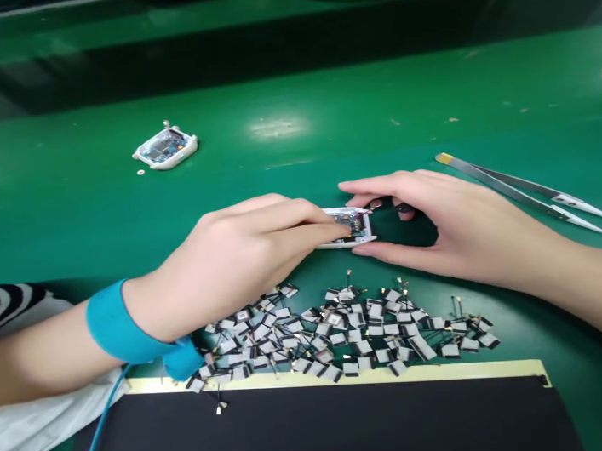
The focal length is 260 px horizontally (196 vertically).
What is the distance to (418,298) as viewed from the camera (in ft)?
0.538

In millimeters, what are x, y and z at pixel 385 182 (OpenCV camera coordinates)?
(47, -32, 148)

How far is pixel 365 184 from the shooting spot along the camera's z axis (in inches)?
6.17

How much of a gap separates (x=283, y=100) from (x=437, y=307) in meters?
0.266

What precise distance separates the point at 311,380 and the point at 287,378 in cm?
1.4

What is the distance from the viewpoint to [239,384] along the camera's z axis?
0.146 m

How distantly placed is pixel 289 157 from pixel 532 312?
21.8 cm

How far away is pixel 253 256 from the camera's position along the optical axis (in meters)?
0.113

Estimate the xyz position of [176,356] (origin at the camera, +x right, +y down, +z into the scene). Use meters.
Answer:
(-0.069, 0.097, 0.142)

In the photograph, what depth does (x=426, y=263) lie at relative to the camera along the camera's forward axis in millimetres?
149

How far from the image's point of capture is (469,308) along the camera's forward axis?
157 millimetres

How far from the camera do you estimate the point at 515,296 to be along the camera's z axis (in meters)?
0.156

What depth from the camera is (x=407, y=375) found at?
0.141m

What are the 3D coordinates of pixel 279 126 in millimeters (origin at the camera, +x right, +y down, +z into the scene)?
(-19, -118, 244)

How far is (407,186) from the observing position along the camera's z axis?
0.140 meters
